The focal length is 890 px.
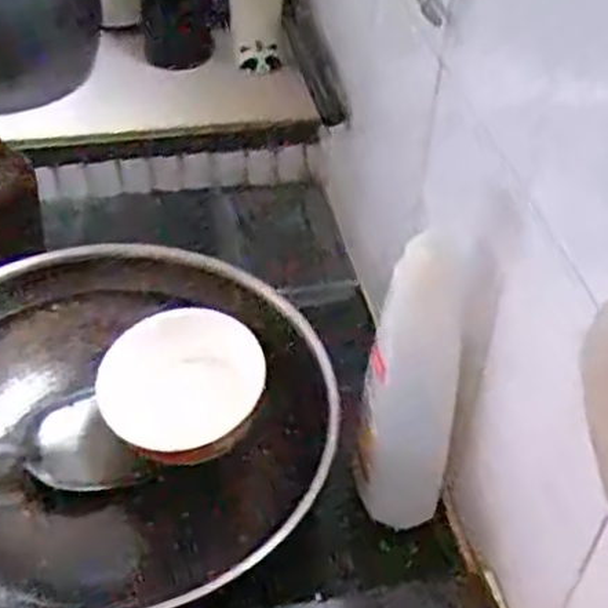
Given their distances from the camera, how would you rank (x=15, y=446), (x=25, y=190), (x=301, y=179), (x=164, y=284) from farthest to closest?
(x=301, y=179) → (x=25, y=190) → (x=164, y=284) → (x=15, y=446)

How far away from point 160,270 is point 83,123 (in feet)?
0.983

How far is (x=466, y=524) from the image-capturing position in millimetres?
619

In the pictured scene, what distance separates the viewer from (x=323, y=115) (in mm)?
900

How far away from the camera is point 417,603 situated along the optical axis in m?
0.596

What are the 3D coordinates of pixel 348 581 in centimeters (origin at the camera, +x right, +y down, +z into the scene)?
(3.0, 18.7, 60.7)

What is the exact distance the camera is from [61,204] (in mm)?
914

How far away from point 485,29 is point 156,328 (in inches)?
13.37

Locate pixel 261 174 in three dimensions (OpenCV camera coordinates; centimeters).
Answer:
(-4.5, -13.6, 93.1)

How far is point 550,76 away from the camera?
0.715 metres

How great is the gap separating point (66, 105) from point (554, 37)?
499 mm

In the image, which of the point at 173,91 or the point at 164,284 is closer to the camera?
the point at 164,284

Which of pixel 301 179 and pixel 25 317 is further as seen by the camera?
pixel 301 179

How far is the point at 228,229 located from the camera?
3.188ft

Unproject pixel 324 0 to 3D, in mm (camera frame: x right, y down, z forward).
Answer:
(19, -287, 837)

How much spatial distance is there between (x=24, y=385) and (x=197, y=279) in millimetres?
162

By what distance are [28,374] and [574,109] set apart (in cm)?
50.0

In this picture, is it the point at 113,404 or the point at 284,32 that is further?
the point at 284,32

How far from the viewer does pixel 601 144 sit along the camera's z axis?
30.63 inches

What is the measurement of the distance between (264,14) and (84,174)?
0.248m

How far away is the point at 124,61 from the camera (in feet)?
3.166

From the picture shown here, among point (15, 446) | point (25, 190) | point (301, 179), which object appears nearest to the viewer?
point (15, 446)

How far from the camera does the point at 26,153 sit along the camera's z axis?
834 millimetres
